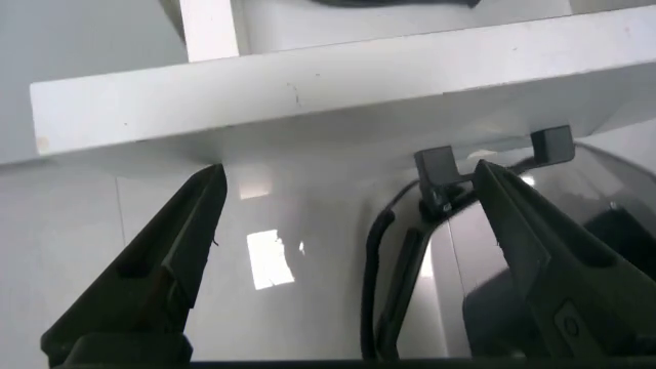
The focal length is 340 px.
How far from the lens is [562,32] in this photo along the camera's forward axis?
0.105m

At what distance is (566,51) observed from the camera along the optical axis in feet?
0.339

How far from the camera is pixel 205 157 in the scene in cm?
11.9
